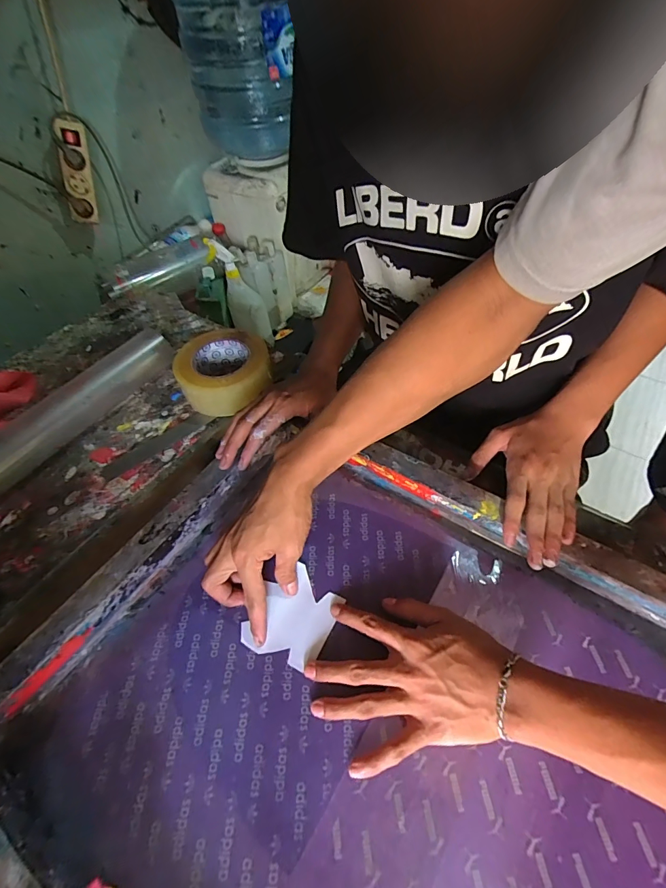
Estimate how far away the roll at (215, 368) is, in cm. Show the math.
Edges: (172, 371), (271, 371)
True size ~ 14.0 cm
Size in pixels = 271 - 172 = 99 px
Focal length ~ 390 px
Distance from the camera = focal length * true size / size in pixels = 390 * 14.0 / 99 = 55.2 cm
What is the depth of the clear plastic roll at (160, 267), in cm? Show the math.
Edges: (107, 288), (212, 258)
True size ~ 23.5 cm
Size in pixels = sqrt((212 - 107)**2 + (288 - 258)**2) = 109 px
Distance from the camera = focal length * true size / size in pixels = 390 * 23.5 / 109 = 84.1 cm
